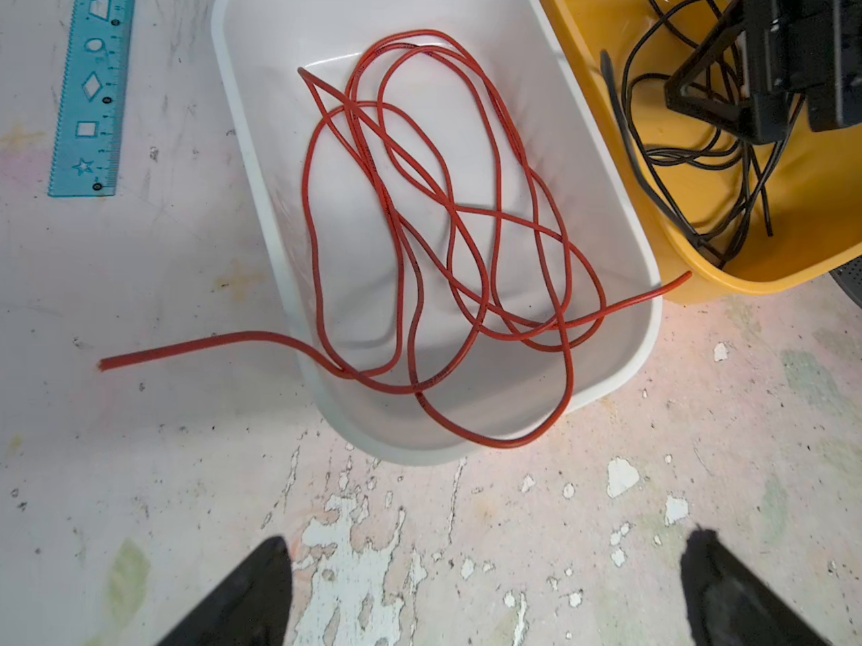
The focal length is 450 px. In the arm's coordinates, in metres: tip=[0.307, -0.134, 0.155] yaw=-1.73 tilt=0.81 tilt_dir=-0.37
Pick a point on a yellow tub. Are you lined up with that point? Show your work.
Yellow tub: pixel (836, 202)
Where the gripper would land if it went straight down: (416, 494)
Offset right in the image ≈ 0.249 m
Offset up in the image ≈ 0.157 m
Image right, in the arm's axes = (cos(yaw), sin(yaw)) = (cos(-1.73), sin(-1.73)) = (-0.159, -0.987)
Image up, in the arm's axes = (-sin(yaw), cos(yaw)) = (0.987, -0.159)
Move = offset right · image right + offset up · image up = 0.249 · (-0.159, -0.987) + 0.157 · (0.987, -0.159) = (0.115, -0.271) m
Target = tip + move = (0.307, -0.134) + (0.115, -0.271) = (0.422, -0.405) m
Length of the move = √(0.115² + (-0.271)²) = 0.294 m
Lined up (within 0.02 m)? 0.294 ≥ 0.02, so no
